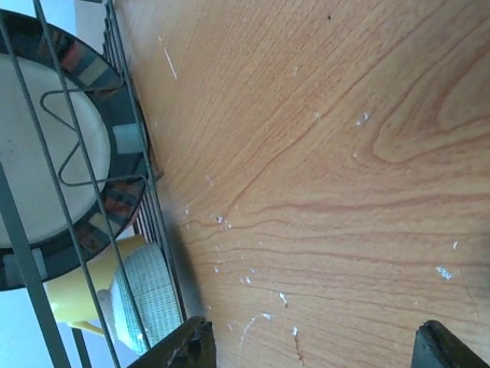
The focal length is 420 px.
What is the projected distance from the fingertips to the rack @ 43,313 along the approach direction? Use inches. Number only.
5.5
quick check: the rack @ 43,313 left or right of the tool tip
left
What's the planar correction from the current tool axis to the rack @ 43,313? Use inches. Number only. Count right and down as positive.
(-7.2, 5.2)
